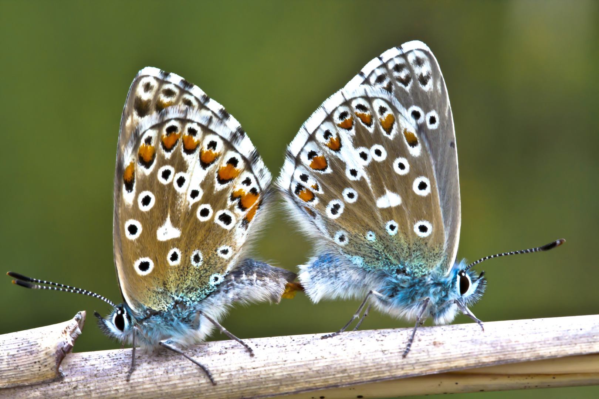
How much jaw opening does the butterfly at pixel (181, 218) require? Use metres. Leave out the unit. 0.019
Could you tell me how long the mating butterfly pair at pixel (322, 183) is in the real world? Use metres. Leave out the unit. 0.040
